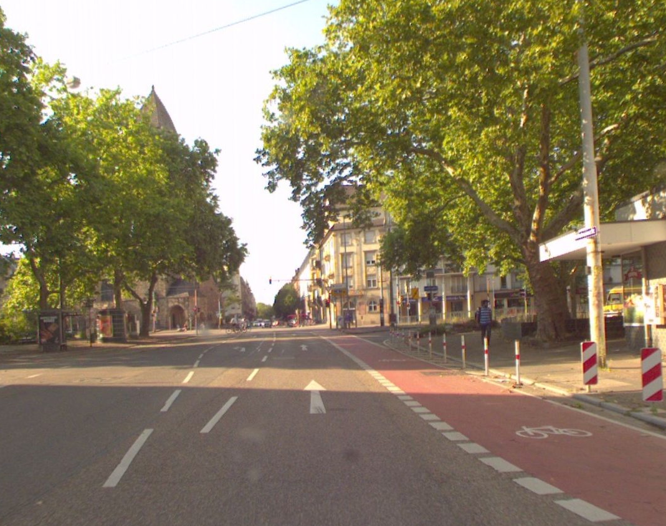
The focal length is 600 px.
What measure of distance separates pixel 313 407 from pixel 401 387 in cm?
309

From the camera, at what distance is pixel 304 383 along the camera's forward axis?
524 inches

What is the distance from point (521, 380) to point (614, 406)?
12.2 ft

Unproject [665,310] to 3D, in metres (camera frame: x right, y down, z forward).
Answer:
(8.45, 1.28, 15.92)

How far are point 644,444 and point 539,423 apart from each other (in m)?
1.51

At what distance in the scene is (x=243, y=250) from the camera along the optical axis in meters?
66.2

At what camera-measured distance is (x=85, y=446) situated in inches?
273

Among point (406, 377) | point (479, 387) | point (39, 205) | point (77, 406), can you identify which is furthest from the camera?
point (39, 205)

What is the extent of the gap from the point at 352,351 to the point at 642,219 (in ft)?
41.5

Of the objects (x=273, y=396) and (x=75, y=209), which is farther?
(x=75, y=209)

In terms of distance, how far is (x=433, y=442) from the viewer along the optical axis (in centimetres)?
694

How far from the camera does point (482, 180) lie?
17.1 meters

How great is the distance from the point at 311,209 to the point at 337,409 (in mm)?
19314

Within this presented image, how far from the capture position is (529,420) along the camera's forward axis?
830cm

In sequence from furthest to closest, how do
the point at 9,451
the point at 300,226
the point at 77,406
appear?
the point at 300,226 > the point at 77,406 > the point at 9,451

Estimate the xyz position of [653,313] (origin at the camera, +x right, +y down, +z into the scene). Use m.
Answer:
(8.38, 1.38, 16.31)

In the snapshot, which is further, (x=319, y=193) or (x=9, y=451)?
(x=319, y=193)

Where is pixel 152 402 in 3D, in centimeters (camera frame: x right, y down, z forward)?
(-328, 248, 1050)

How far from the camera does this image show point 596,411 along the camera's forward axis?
9049mm

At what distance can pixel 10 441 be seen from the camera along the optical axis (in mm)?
7349

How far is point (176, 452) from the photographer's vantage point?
649 centimetres

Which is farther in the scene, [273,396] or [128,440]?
[273,396]

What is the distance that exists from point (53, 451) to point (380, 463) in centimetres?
379
